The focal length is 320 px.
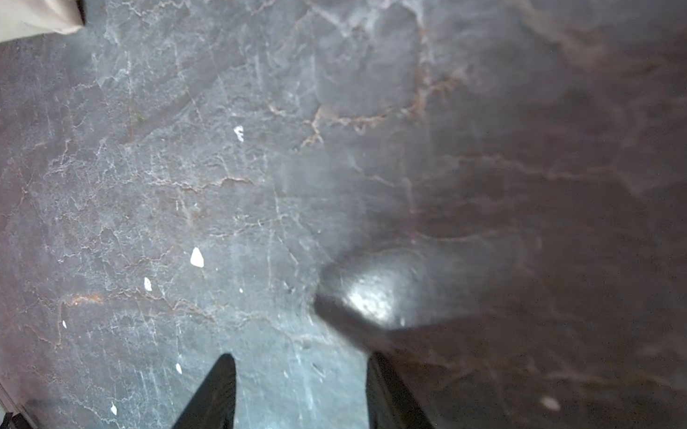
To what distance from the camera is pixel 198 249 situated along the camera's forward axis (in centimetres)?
13.4

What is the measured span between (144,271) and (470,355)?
0.506 feet

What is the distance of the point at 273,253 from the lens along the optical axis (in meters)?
0.114

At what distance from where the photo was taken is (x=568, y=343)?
3.17 inches

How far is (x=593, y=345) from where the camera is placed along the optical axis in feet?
0.258

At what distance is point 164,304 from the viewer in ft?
0.506

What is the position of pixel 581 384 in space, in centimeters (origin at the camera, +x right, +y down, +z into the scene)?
(5.1, 3.5, 8.1)

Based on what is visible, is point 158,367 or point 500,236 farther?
point 158,367

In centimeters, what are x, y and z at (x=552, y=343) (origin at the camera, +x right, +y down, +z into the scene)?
(4.6, 2.7, 8.2)

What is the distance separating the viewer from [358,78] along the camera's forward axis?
88 millimetres

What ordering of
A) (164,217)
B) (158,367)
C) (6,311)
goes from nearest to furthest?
(164,217) → (158,367) → (6,311)

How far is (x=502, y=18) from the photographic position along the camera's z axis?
0.072 m

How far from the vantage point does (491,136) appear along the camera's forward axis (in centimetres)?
7.8

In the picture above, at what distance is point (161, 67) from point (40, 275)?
24.0 cm

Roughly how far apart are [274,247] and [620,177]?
92mm

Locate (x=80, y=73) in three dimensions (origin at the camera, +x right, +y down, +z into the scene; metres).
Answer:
(-0.149, -0.074, 0.155)

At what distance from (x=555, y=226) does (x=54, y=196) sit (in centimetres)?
28.0

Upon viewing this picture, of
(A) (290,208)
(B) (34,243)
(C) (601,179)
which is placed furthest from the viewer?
(B) (34,243)

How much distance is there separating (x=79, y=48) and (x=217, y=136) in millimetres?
118

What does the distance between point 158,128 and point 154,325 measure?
0.327 feet

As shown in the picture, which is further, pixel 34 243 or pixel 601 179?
pixel 34 243

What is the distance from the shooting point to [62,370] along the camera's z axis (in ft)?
0.810

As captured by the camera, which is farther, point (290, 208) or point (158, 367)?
point (158, 367)
